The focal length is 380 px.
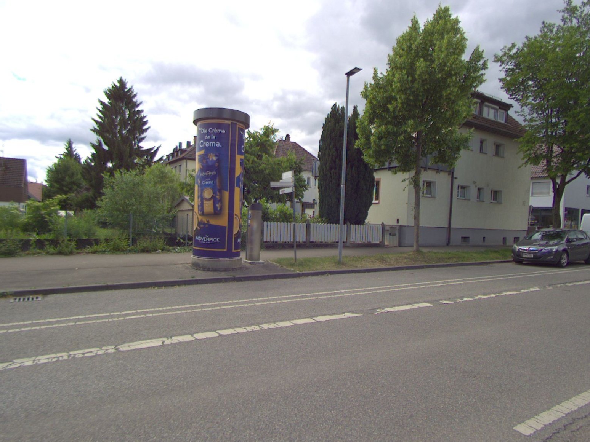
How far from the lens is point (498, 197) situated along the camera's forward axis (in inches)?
1001

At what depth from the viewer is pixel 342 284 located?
881 cm

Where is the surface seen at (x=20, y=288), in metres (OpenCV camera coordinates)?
(-5.26, 1.25, 6.85)

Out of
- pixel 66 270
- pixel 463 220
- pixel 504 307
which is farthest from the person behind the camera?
pixel 463 220

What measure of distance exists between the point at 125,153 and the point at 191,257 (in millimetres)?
43608

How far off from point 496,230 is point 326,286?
21249 mm

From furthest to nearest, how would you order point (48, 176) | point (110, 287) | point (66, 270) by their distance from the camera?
point (48, 176)
point (66, 270)
point (110, 287)

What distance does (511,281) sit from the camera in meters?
10.2

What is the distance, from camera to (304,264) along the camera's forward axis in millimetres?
11282

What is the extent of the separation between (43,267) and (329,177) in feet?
40.6

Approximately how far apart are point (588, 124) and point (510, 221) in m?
9.11

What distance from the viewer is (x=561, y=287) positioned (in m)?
9.40

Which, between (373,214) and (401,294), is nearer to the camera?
(401,294)

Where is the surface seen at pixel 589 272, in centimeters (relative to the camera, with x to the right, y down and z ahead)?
(941, 160, 1270)

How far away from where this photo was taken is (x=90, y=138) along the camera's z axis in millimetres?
48035

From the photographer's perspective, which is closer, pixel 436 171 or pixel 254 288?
pixel 254 288

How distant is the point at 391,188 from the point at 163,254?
44.3 ft

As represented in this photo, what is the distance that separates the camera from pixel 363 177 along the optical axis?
1853 cm

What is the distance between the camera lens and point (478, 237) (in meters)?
24.3

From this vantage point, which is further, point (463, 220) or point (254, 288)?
point (463, 220)

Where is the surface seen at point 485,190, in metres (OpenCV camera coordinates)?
(11.93, -1.83, 24.50)

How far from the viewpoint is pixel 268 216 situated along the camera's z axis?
1600 cm

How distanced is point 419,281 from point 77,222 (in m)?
17.2
